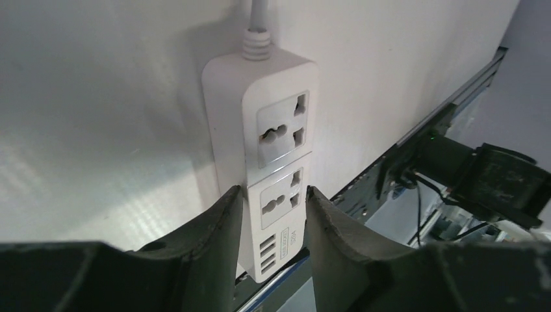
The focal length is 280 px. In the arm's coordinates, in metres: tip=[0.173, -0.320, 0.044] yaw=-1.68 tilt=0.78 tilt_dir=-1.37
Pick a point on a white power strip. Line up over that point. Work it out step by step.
White power strip: at (260, 92)
Going straight down, the gripper lands at: (273, 189)
Error right in the picture: about -0.002 m
Error up in the picture: about 0.056 m
Picture right, in the arm's axes = (cos(yaw), sin(yaw)) = (cos(-1.68), sin(-1.68)) = (-0.109, -0.994)
Picture up, in the arm's axes = (-sin(yaw), cos(yaw)) = (0.994, -0.109)
Move = error right * picture right + error up * picture up = -0.002 * (-0.109, -0.994) + 0.056 * (0.994, -0.109) = (0.056, -0.004) m
New position = tip + move = (0.173, -0.320) + (0.056, -0.004) = (0.229, -0.324) m
Distance to move = sqrt(0.056^2 + (-0.004)^2) = 0.056 m
Lined up already (within 0.02 m)? 0.056 >= 0.02, so no
